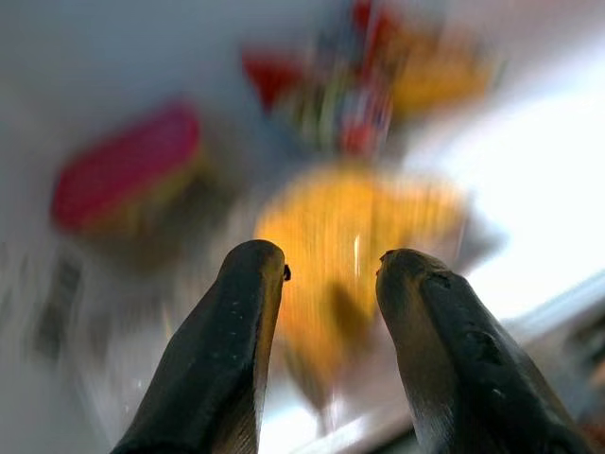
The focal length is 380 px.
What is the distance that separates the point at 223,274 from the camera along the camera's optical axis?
0.256ft

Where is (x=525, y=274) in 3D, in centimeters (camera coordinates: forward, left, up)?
(15.2, -8.9, -2.0)

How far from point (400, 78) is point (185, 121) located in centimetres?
12.5

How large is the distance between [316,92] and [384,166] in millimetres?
59

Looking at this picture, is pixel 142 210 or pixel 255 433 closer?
pixel 255 433

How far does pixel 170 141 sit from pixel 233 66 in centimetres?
6.0

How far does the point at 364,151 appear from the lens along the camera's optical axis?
197 mm

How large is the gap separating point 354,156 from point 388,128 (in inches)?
1.07

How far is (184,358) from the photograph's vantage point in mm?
60

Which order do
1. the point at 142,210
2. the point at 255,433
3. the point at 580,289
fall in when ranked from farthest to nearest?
the point at 142,210 → the point at 580,289 → the point at 255,433

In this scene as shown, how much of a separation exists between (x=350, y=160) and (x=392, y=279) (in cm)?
12.0

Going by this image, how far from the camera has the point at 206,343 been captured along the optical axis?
0.061 meters

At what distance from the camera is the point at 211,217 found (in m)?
0.230

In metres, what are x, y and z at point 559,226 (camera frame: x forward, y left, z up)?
(0.158, -0.107, -0.001)

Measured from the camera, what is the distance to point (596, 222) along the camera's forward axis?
15.3 centimetres

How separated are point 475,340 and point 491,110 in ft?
0.628

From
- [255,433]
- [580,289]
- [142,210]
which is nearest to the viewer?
[255,433]

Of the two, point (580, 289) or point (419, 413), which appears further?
point (580, 289)

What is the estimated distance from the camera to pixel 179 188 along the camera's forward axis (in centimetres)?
21.4

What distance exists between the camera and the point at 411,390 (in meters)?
0.079

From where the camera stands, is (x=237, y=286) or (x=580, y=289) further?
(x=580, y=289)

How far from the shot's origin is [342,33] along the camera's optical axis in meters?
0.234

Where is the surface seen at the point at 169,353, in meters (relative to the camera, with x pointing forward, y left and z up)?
(0.064, 0.022, -0.021)
